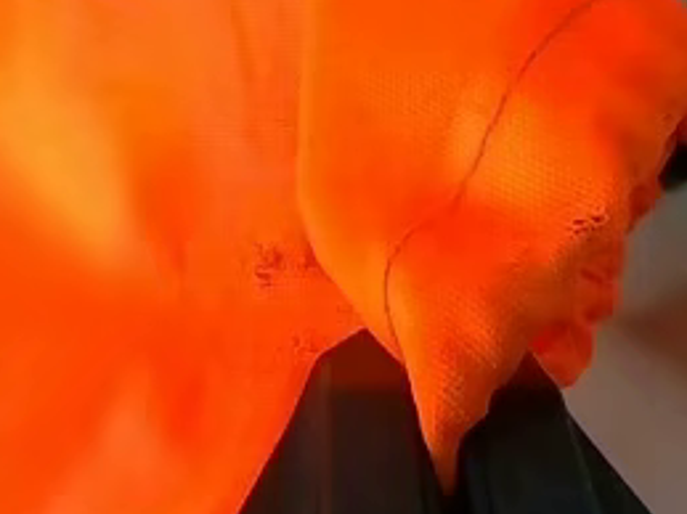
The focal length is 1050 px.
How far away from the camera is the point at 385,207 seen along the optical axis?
8.7 cm

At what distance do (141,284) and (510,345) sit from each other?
55 millimetres

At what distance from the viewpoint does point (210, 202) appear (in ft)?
0.39

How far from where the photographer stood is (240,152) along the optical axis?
117mm

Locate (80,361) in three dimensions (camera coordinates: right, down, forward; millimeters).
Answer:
(-30, 12, 120)

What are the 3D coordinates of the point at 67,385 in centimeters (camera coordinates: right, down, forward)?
(-3.2, 1.5, 11.9)

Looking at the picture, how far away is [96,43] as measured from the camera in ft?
0.42

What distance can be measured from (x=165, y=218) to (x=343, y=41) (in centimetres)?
3.4

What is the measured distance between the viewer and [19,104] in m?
0.13

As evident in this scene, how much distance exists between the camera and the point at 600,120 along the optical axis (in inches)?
3.50

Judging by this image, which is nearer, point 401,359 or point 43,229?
point 401,359

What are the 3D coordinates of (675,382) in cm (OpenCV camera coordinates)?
(4.3, 1.6, 13.5)

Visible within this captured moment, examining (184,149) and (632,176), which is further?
(184,149)

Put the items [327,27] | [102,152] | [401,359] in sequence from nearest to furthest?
[401,359]
[327,27]
[102,152]

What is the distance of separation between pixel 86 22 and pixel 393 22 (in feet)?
0.16

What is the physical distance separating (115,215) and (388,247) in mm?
48

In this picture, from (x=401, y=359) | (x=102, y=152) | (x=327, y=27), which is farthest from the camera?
(x=102, y=152)

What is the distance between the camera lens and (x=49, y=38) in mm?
131

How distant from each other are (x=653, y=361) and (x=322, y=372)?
71 mm

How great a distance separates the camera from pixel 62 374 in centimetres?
12.0

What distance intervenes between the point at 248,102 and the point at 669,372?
0.07m

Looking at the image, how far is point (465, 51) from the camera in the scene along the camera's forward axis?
9.4 cm

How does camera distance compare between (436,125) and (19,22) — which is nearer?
(436,125)
